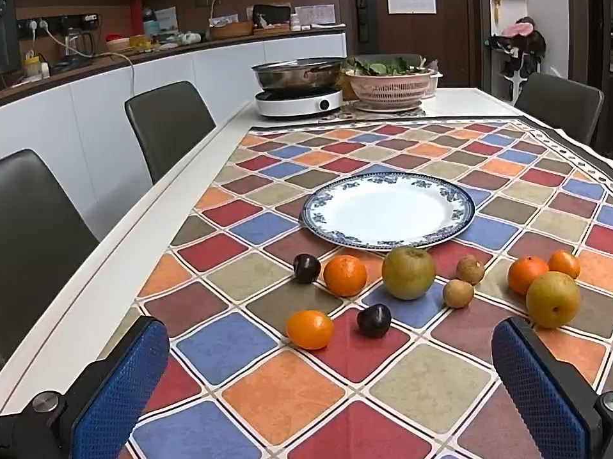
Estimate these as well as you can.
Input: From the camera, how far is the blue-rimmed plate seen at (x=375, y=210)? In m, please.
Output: 0.510 m
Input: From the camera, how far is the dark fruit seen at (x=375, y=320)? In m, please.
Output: 0.304 m
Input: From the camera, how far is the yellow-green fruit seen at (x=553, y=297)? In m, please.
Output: 0.274 m
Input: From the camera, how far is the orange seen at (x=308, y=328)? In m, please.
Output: 0.293 m
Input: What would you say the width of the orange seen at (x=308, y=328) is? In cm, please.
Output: 3.7 cm
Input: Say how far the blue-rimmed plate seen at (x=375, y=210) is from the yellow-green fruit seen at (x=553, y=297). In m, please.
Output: 0.274 m
